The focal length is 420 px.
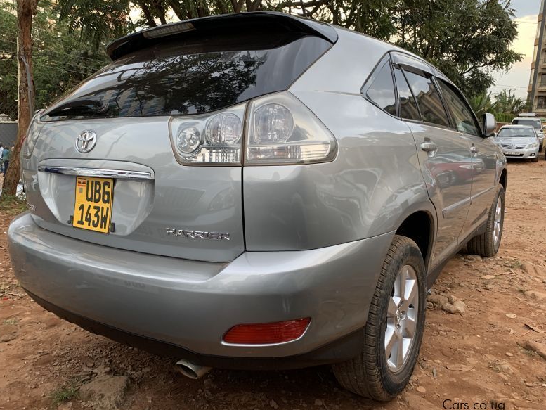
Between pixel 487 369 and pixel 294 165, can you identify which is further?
pixel 487 369

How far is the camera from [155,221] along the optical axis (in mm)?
1482

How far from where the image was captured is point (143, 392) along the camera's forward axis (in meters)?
2.04

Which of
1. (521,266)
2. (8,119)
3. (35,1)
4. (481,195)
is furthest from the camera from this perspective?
(8,119)

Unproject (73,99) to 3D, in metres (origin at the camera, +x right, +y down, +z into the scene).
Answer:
(-0.90, -0.48, 1.91)

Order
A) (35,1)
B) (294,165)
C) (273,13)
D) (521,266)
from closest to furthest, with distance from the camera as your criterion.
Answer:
(294,165) < (273,13) < (521,266) < (35,1)

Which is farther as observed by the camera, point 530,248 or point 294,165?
point 530,248

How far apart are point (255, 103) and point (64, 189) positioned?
2.95ft

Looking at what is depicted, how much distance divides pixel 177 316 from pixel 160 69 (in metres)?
1.02

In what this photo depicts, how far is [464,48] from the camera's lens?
2245 centimetres

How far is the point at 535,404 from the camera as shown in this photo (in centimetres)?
196

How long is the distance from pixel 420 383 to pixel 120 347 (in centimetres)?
167

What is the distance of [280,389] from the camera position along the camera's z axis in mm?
2042

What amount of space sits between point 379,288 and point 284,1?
838cm

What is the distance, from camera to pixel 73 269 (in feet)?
5.15

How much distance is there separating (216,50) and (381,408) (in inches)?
67.8

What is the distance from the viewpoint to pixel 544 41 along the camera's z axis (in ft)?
156

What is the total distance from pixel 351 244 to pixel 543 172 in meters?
13.8

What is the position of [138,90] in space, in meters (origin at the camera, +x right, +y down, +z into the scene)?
(-0.54, -0.46, 1.70)

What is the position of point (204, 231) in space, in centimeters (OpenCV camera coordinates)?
(-23, 9, 140)

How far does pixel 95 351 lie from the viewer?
2428 millimetres

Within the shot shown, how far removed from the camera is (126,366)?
228cm
